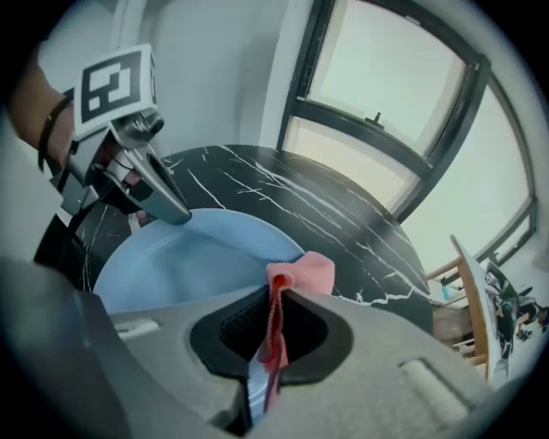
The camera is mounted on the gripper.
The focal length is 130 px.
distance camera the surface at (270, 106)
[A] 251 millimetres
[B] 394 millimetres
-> [B] 394 millimetres
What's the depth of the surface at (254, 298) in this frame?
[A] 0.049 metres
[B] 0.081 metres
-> [B] 0.081 metres
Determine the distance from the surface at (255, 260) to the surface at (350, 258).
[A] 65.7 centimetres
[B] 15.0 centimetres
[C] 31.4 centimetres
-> [B] 15.0 centimetres
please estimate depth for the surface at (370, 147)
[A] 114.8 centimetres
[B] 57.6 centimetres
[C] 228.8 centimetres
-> [B] 57.6 centimetres
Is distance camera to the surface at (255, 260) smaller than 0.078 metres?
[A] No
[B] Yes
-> [A] No
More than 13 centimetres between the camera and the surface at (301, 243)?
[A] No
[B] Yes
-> [B] Yes
